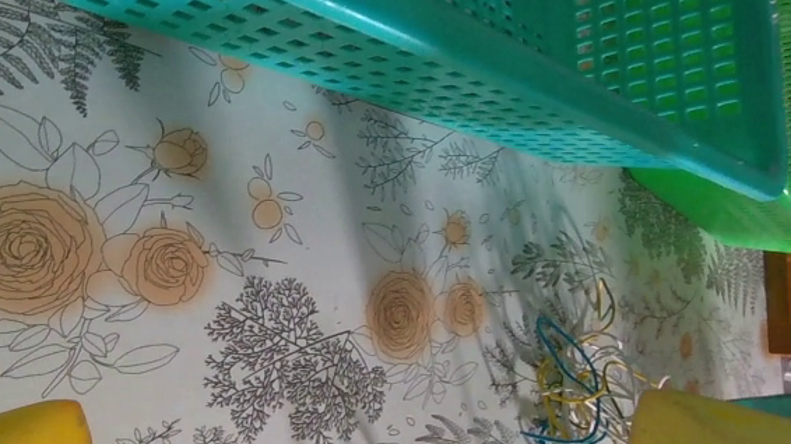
Measuring sideways from the teal basket at (562,24), which edge of the frame, right or left, could a ruler reach only in the longest distance?
Answer: left
For someone behind the camera facing the same way, is the teal basket at (562,24) on their right-hand side?
Answer: yes
